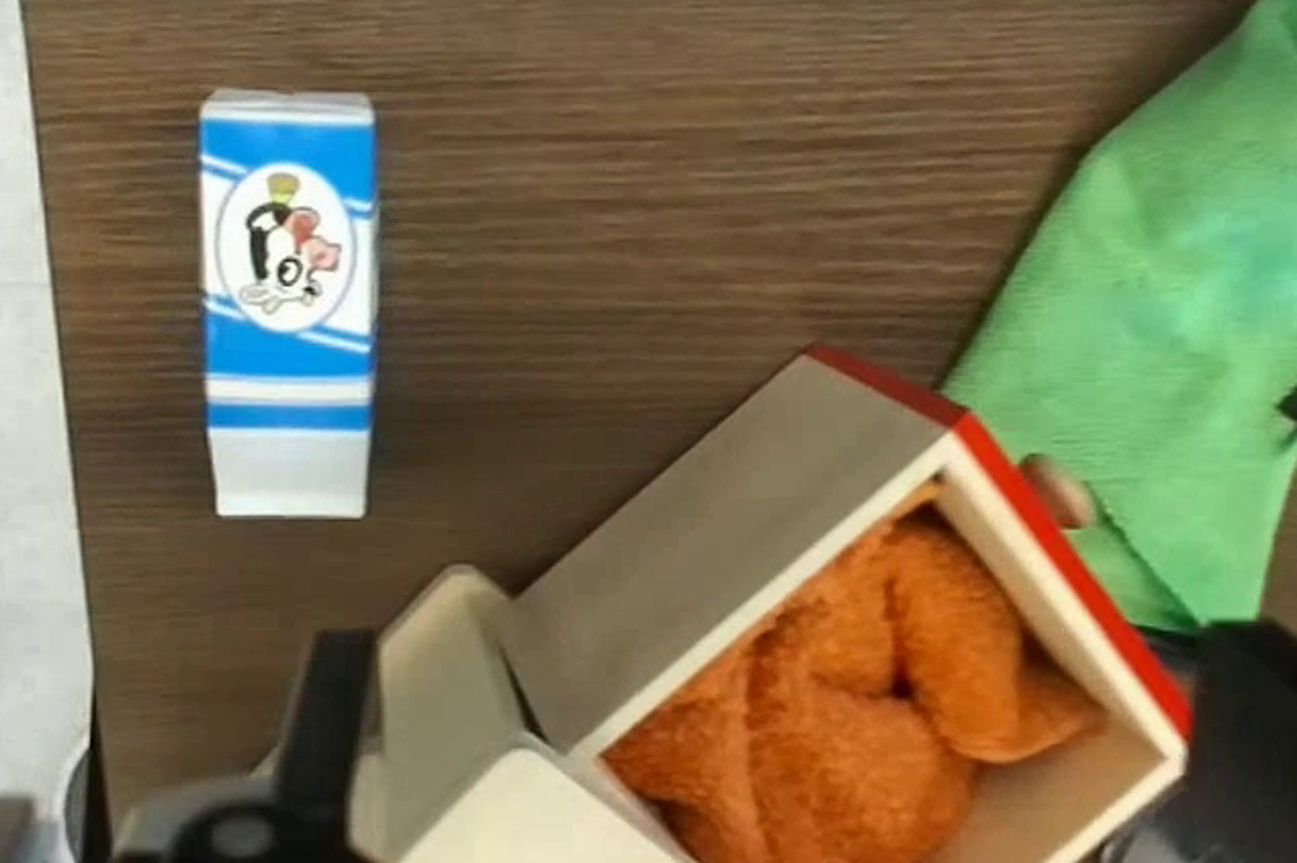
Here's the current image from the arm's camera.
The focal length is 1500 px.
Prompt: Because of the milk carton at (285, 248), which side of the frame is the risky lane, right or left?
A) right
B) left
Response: B)

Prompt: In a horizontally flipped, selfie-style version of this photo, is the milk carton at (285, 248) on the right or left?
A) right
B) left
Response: A)

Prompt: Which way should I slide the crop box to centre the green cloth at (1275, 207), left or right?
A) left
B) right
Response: B)

